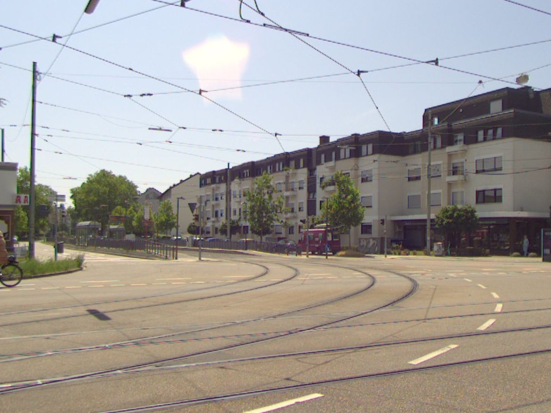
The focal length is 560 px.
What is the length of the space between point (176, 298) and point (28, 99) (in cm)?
2553

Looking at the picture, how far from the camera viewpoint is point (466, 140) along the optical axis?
5376cm

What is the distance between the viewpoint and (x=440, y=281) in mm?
18430

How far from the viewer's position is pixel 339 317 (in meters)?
10.3

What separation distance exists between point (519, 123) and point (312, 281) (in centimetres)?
3956

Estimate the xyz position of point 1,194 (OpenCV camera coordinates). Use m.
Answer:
(-21.90, -0.86, 44.43)

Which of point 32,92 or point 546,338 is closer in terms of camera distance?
point 546,338

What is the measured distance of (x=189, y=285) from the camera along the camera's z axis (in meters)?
16.4

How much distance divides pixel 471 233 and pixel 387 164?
1207cm

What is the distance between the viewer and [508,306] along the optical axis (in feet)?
40.4

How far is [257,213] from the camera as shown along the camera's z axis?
6429 cm

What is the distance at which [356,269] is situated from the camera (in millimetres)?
24604

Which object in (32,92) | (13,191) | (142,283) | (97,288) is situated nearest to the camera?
(97,288)

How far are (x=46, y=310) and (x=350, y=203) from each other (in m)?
41.4

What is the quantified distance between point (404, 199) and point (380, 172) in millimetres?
4035

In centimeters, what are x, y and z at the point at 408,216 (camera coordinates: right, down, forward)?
(1376, 104, 5816)

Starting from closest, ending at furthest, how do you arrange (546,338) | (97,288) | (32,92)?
1. (546,338)
2. (97,288)
3. (32,92)

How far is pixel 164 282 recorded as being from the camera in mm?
17327

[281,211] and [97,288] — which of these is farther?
[281,211]

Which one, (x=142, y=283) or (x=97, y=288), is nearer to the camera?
(x=97, y=288)

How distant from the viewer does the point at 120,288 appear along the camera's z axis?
15.2 metres

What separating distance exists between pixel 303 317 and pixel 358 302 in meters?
2.62

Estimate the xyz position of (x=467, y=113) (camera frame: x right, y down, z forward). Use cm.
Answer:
(1953, -911, 5740)
